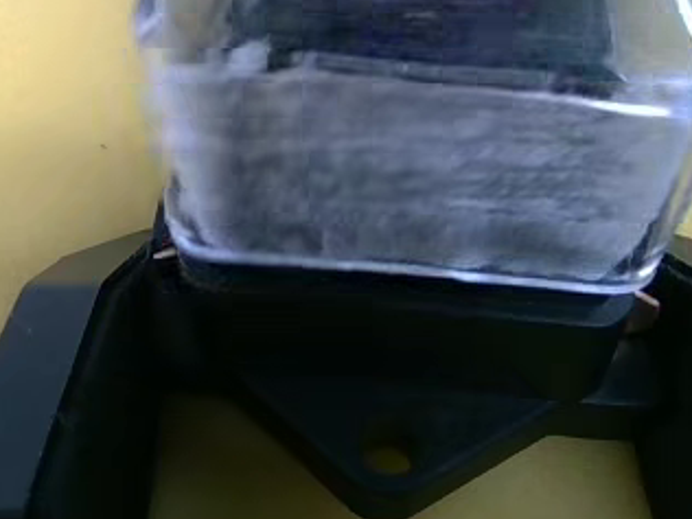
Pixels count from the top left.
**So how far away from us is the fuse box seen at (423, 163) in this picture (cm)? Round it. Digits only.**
7

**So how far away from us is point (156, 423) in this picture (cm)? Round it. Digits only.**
9

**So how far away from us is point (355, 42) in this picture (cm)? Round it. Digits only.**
6

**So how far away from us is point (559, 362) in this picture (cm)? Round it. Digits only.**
7

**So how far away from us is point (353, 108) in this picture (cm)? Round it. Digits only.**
6

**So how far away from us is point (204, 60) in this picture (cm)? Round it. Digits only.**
6

